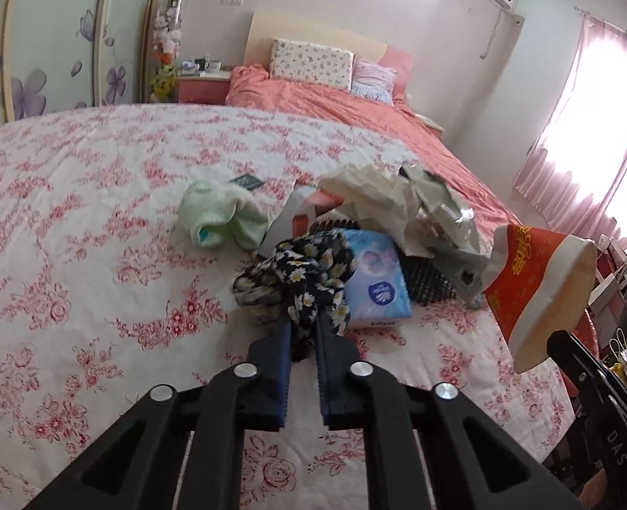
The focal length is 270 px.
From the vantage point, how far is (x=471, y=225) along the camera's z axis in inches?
8.93

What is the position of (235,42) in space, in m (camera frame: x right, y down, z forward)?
(-0.634, -1.754, 1.701)

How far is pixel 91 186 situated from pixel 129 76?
2.14 metres

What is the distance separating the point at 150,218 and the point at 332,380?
0.638ft

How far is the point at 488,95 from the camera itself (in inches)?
90.62

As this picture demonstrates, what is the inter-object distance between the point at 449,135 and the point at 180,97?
9.517ft

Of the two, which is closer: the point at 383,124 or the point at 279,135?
the point at 279,135

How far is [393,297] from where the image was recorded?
0.18m

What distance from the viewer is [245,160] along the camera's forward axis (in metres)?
0.29

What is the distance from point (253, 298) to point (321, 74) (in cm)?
220.8

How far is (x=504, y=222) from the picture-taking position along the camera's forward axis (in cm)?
106.0

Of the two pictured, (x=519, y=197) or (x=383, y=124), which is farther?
(x=519, y=197)

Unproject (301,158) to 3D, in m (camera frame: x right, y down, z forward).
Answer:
(-0.015, -0.122, 0.332)

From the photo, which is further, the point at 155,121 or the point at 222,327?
the point at 155,121

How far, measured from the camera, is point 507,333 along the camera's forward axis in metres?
0.14

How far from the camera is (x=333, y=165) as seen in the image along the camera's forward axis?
13.40 inches

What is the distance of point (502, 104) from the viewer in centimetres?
216.3

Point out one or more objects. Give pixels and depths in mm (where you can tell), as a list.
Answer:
- pale green cloth (221, 219): 163 mm
- bedspread (61, 226)
- blue tissue pack (375, 282): 185 mm
